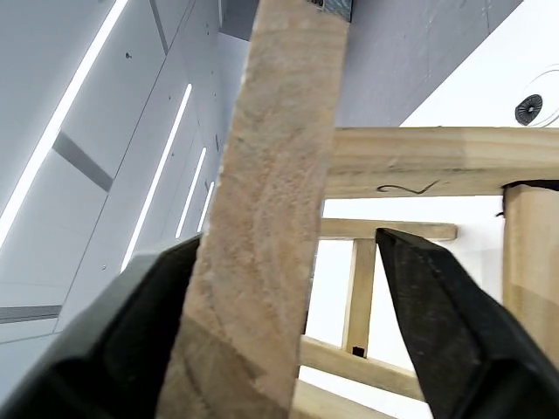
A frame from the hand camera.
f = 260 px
**Question:** Estimate the distance from the camera to the surface at (285, 48). Reply in plain English.
**Answer:** The surface at (285, 48) sits about 72 millimeters away.

**Question:** how far away is the surface at (270, 329) from the camera in this shot
Reply in plain English.
**Answer:** Depth: 62 millimeters.

**Question:** Tell me which of the surface at (172, 256) and the surface at (529, 219) sits nearer to the lens. Reply in plain English.
**Answer:** The surface at (172, 256) sits closer.

**Question:** Tell me how far into the scene the surface at (511, 190) sits, measured from the camera. Reply in plain English.
**Answer:** Somewhere near 107 millimeters.

**Question:** what's the real distance the surface at (285, 48) to the surface at (511, 190)
Reply in plain English.
**Answer:** The distance is about 103 millimeters.

**Question:** I need to know which is nearer the camera, the surface at (444, 150) or the surface at (281, 123). Reply in plain English.
**Answer:** Pretty sure it's the surface at (281, 123).

